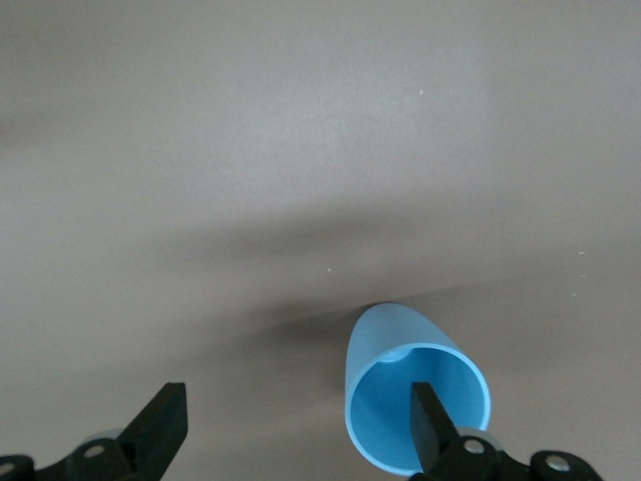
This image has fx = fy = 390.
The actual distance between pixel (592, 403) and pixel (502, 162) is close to 21.8 cm.
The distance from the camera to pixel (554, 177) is 28.2 cm.
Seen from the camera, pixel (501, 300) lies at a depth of 30.1 cm.
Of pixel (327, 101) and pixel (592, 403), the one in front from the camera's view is pixel (327, 101).
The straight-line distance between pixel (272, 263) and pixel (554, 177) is 21.7 cm.
